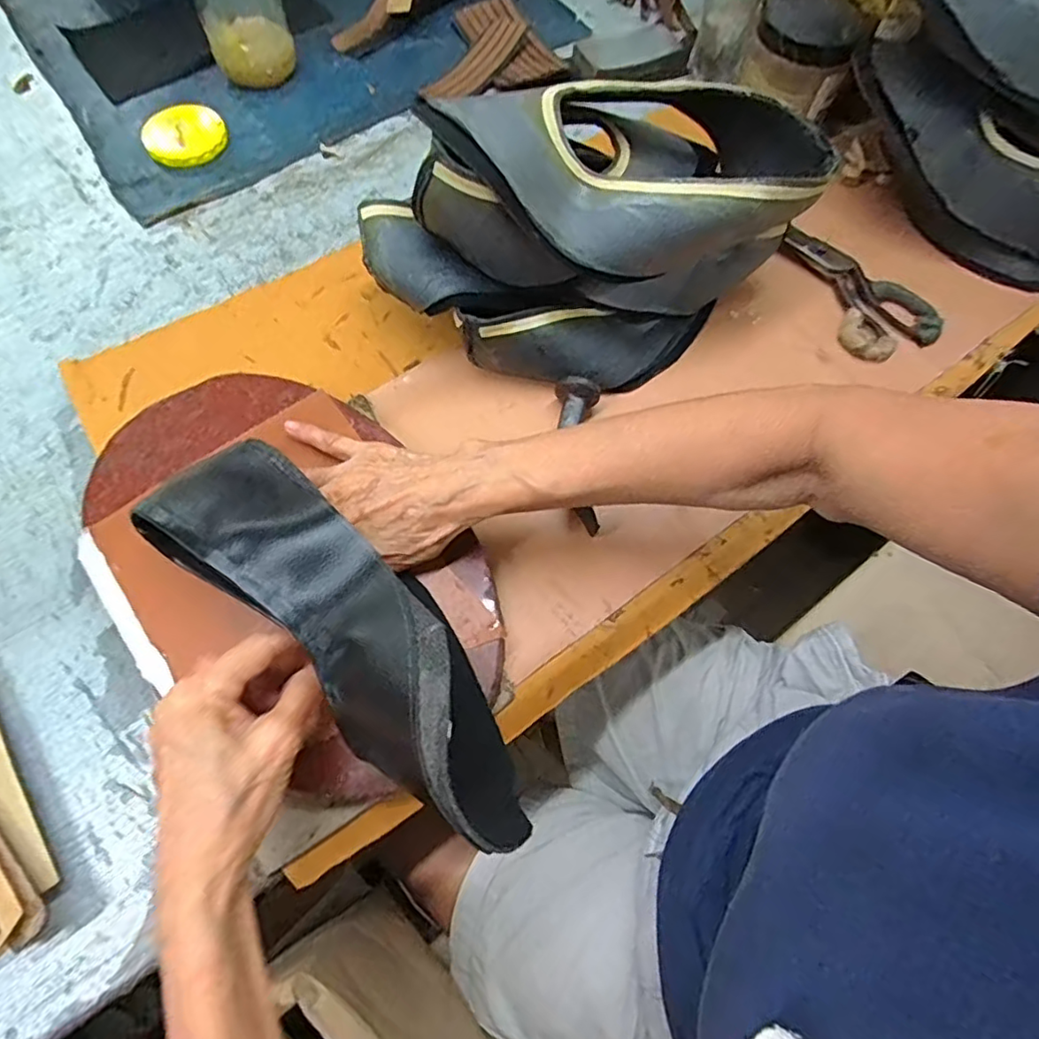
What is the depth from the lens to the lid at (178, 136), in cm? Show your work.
Edges: (139, 136), (229, 136)
True size across the view ≈ 8.2 cm
Apparent size = 229 - 139 = 90 px
Focal length ≈ 590 px
Depth = focal length · true size / apparent size = 590 · 8.2 / 90 = 53.8 cm
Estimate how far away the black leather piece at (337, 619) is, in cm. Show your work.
Edges: (183, 473), (531, 831)
True size across the view ≈ 25.8 cm
Apparent size = √((531 - 183)² + (831 - 473)²) = 499 px
Depth = focal length · true size / apparent size = 590 · 25.8 / 499 = 30.5 cm
